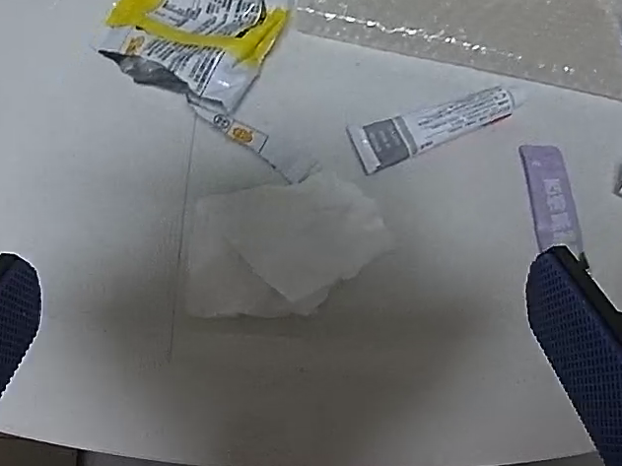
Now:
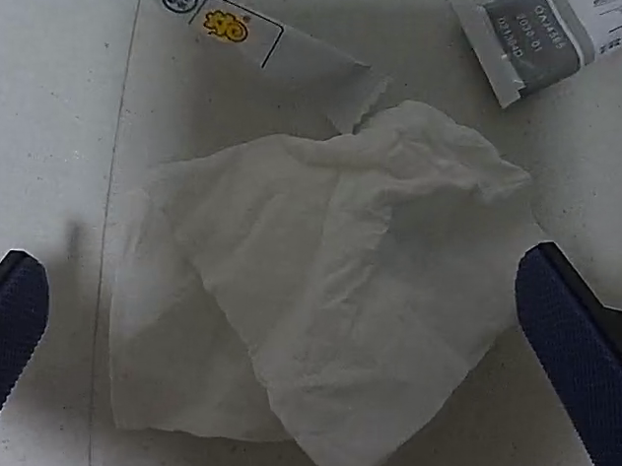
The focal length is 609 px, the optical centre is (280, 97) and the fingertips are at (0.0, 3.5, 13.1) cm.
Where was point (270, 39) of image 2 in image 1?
[262, 141]
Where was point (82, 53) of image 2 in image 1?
[168, 144]
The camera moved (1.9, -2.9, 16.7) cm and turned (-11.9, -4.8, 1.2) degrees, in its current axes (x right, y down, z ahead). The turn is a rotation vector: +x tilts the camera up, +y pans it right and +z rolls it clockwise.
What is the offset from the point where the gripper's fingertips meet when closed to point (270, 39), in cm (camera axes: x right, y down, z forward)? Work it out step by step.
Match in image 1: (262, 141)
Lens distortion: small
Corrected for the turn = (262, 141) rotated by (11.9, 4.8, -1.2) degrees = (313, 14)
Disparity in x = 313 - 270 = 43 px
Pixels from centre = 313 - 280 = 33 px
Depth = (focal length * move right - pixels from centre * move ahead) / disparity = (609 * 1.9 - 33 * 16.7) / 43 = (1157.1 - 551.1) / 43 = 606 / 43 = 14.1 cm
Right of the camera = (x - centre x) * depth / focal length = (270 - 280) * 14.1 / 609 = -0.2 cm
Down from the camera = (y - centre y) * depth / focal length = (39 - 97) * 14.1 / 609 = -1.3 cm
From the fingertips = (right, down, depth) - fingertips = (-0.2, -1.3, 14.1) - (0.0, 3.5, 13.1) = (-0.2, -4.8, 1.0) cm
Between the fingers? no
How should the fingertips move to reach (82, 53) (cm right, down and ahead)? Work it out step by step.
Match in image 1: (168, 144)
Lens distortion: small
Corrected for the turn = (168, 144) rotated by (11.9, 4.8, -1.2) degrees = (219, 19)
Disparity in x = 219 - 82 = 137 px
Pixels from centre = 219 - 280 = -61 px
Depth = (focal length * move right - pixels from centre * move ahead) / disparity = (609 * 1.9 - (-61) * 16.7) / 137 = (1157.1 - (-1018.7)) / 137 = 2175.8 / 137 = 15.9 cm
Right of the camera ≈ -5.4 cm
Down from the camera ≈ -1.2 cm
From the fingertips = (right, down, depth) - fingertips = (-5.4, -1.2, 15.9) - (0.0, 3.5, 13.1) = (-5.4, -4.7, 2.8) cm
Between the fingers? no
